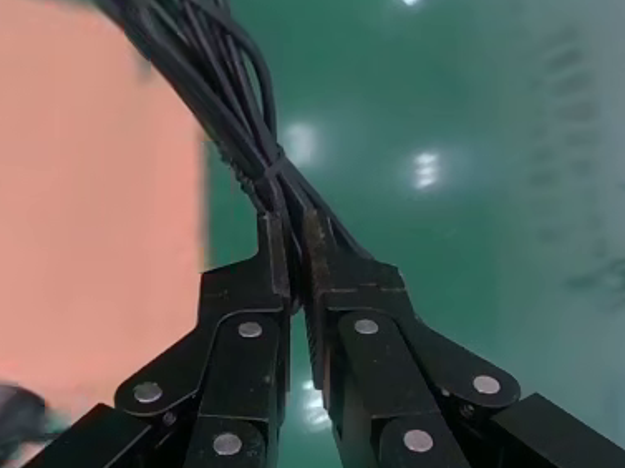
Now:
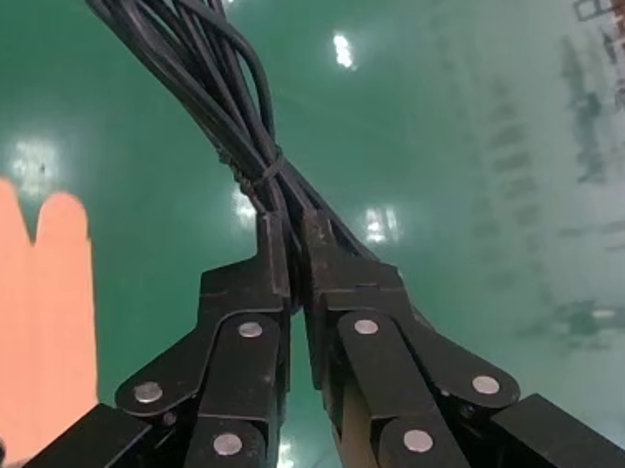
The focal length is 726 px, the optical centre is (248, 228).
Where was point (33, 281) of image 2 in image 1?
[135, 145]
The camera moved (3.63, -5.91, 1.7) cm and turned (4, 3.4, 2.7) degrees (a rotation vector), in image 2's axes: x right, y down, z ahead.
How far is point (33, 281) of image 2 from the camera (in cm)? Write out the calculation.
Match in image 1: (135, 145)
Lens distortion: small
With the camera's turn undone = (135, 145) rotated by (-4, -3.4, -2.7) degrees = (89, 202)
Shift in y = 202 - 281 = -79 px
Pixels from centre = 202 - 228 = -26 px
Depth = (focal length * move down - pixels from centre * move ahead) / shift = (726 * (-5.91) - (-26) * 1.7) / (-79) = (-4290.66 - (-44.2)) / (-79) = -4246.46 / (-79) = 53.8 cm
